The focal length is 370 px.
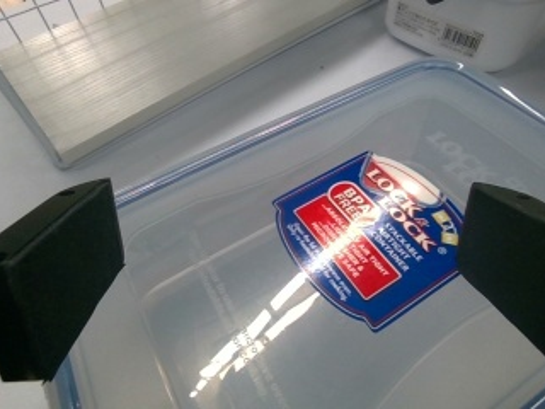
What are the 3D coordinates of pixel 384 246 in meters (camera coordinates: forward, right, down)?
(0.192, 0.057, 0.022)

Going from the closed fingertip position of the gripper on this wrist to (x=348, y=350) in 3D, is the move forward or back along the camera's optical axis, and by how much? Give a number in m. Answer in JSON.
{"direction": "forward", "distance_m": 0.050}

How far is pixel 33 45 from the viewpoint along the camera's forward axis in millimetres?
295

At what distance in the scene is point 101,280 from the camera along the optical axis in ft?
0.275

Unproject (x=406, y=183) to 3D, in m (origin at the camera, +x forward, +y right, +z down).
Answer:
(0.215, 0.077, -0.012)

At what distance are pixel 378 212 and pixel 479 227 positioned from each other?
0.377 ft

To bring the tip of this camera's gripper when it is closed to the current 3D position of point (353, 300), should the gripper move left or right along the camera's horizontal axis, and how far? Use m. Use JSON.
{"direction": "right", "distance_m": 0.031}

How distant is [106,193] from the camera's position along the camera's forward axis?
0.285 ft

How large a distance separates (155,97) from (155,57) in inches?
1.96

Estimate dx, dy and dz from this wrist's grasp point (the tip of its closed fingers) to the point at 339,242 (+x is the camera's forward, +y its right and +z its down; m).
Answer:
(0.082, 0.028, 0.018)

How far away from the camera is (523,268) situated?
78mm

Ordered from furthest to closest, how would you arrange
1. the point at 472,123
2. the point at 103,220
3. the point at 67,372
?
the point at 472,123, the point at 67,372, the point at 103,220

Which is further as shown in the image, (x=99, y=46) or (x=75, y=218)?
(x=99, y=46)

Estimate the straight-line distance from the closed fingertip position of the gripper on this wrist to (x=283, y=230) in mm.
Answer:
88

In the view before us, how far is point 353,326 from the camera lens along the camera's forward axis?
0.553ft

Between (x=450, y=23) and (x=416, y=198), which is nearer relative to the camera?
(x=416, y=198)

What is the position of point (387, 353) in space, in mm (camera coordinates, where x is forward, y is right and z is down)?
(161, 50, 65)

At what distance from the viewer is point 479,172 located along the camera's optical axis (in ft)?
0.713

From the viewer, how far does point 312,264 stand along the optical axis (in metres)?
0.187

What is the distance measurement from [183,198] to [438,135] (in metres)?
0.164

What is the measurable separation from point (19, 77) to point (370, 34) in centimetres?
27.6

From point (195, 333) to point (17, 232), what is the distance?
115 millimetres

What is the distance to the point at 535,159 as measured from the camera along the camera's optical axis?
223 mm

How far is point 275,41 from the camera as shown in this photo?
0.285 meters

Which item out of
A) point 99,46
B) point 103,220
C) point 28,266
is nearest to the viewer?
point 28,266

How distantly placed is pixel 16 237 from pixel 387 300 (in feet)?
0.504

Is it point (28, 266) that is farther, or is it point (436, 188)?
point (436, 188)
